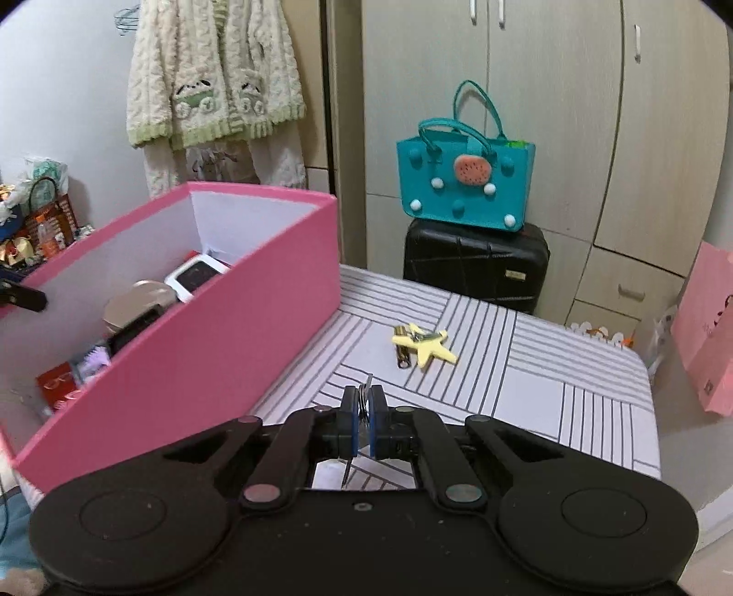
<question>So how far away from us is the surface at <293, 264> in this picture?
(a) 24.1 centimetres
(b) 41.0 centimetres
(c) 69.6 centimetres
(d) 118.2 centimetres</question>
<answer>(a)</answer>
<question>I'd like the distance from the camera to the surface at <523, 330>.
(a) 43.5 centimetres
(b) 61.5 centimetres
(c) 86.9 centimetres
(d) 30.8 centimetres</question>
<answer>(d)</answer>
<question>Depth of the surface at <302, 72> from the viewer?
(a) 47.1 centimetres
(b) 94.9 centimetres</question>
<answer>(b)</answer>
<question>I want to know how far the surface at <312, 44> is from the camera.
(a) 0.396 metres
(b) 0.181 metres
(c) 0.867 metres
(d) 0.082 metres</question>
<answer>(c)</answer>
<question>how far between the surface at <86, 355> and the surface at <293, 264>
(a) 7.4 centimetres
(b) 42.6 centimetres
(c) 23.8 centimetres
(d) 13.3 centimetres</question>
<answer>(c)</answer>
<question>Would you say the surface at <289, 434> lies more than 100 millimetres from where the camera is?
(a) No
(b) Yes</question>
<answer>(a)</answer>
